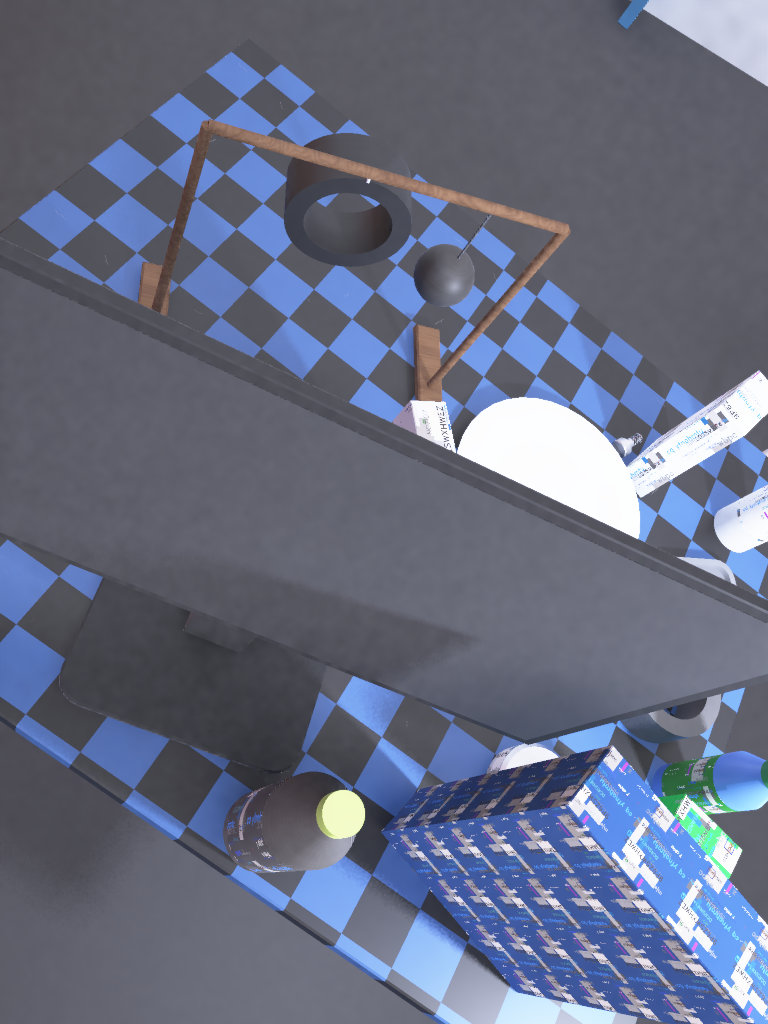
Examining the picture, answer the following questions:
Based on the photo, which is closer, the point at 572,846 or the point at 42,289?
the point at 42,289

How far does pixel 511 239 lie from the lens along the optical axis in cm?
235.6

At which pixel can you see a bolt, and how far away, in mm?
(626, 444), 1061 mm

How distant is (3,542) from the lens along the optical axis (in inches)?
30.11

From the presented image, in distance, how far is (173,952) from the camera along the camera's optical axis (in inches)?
56.47

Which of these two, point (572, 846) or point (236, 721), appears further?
point (236, 721)

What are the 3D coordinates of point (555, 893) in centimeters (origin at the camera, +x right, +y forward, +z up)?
(12.1, 61.9, -26.9)

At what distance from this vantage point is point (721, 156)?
2.880m

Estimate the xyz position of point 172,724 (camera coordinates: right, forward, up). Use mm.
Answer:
(-181, 753, -182)

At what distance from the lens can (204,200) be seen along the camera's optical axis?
0.983m

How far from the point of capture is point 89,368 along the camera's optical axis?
0.430m

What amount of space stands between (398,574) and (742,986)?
32.9cm

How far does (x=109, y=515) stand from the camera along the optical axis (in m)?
0.580

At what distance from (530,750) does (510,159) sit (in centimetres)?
204.7

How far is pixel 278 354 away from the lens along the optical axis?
3.100 ft

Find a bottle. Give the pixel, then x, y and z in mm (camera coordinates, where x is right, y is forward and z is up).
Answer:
[293,824], at (-62, 606, -216)

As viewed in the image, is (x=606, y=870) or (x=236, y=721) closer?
(x=606, y=870)

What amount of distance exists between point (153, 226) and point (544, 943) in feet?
2.583

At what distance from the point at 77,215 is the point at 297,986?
1.262 metres
